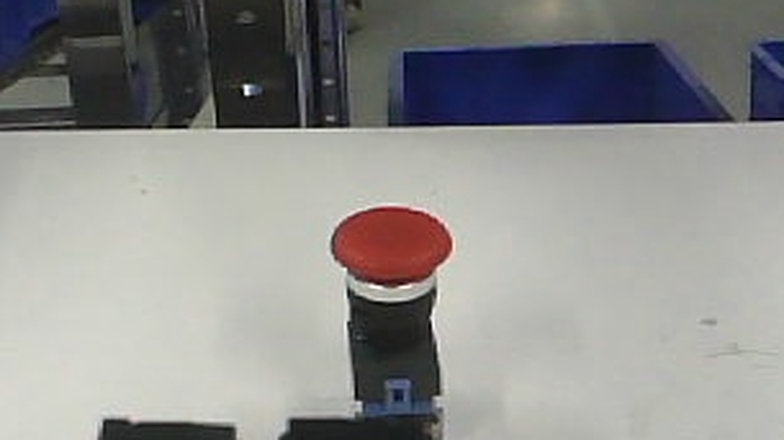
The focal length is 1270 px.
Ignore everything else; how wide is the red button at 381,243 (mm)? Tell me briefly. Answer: The real width of the red button at 381,243 is roughly 37mm.
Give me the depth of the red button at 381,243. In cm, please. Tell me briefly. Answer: In this image, the depth of the red button at 381,243 is roughly 40.1cm.
